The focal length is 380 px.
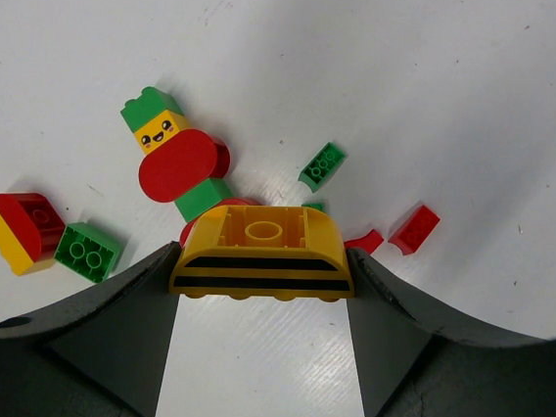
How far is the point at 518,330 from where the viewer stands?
0.875ft

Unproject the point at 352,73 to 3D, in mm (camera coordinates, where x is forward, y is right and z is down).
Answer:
(276, 54, -98)

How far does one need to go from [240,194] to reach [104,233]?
0.395 ft

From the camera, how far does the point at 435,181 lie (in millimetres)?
271

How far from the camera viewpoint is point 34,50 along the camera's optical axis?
32.0 cm

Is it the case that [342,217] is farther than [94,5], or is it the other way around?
[94,5]

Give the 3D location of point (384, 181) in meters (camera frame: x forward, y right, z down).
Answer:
(0.277, 0.077, -0.020)

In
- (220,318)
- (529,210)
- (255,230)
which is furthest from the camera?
(220,318)

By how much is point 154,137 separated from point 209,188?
0.06 m

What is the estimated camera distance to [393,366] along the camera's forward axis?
0.08 m

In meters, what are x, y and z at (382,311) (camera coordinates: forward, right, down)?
(0.094, 0.026, 0.025)

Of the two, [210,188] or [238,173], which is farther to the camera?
[238,173]

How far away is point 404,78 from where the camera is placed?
0.27 m

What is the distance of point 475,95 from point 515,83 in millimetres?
27

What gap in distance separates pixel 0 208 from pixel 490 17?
389 millimetres

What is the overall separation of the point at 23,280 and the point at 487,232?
381 millimetres

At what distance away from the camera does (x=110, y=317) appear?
86 mm

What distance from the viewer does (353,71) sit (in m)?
0.28

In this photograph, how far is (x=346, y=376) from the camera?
290 mm

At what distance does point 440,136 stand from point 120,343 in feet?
0.81

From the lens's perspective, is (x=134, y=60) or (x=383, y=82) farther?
(x=134, y=60)

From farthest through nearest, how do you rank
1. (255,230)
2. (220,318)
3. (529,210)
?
(220,318) > (529,210) > (255,230)

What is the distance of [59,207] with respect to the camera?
32.4 cm
